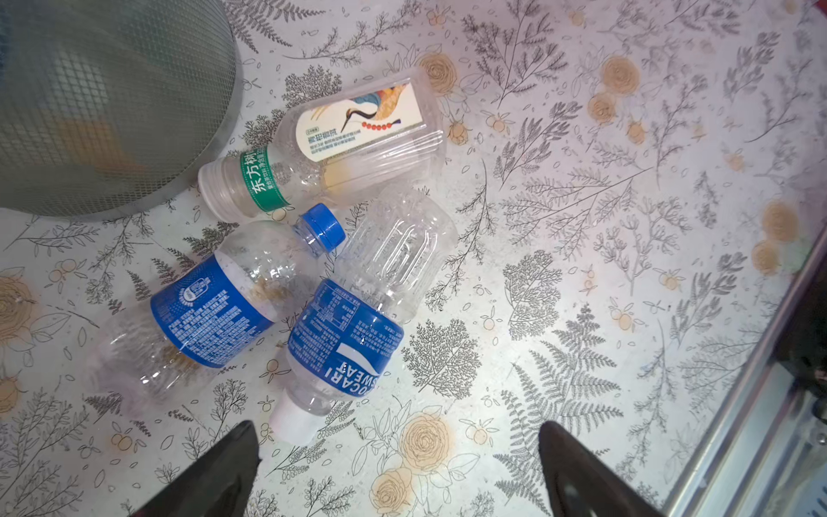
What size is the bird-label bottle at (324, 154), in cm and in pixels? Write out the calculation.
Physical size: about 16.2 cm
Edge pixels: (202, 195), (440, 116)
Size in pixels = sqrt((440 - 202)^2 + (195 - 116)^2) = 251 px
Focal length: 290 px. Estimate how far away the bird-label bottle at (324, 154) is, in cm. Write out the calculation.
Distance = focal length * physical size / size in pixels = 290 * 16.2 / 251 = 18.7 cm
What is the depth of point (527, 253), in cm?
24.7
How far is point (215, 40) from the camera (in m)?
0.205
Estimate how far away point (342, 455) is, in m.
0.214
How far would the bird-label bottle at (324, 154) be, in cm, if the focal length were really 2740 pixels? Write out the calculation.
Distance = focal length * physical size / size in pixels = 2740 * 16.2 / 251 = 176.8 cm
